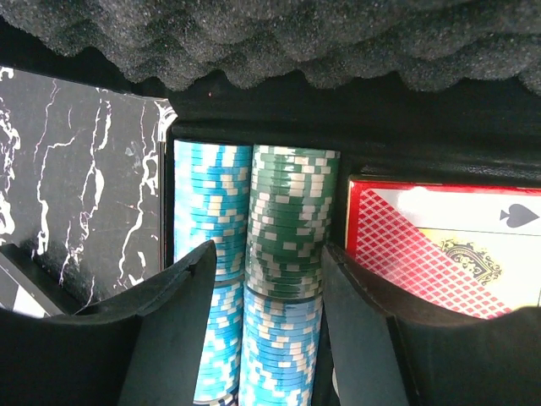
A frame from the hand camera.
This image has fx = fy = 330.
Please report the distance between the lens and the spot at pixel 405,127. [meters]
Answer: 0.124 m.
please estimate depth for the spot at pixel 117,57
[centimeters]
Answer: 11.7 cm.
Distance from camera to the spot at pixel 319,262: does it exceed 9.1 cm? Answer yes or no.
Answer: Yes.
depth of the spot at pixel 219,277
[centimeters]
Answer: 16.5 cm.
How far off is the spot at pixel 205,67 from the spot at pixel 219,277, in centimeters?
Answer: 9.7 cm.
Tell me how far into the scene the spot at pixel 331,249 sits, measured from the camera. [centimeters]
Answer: 13.1 cm.
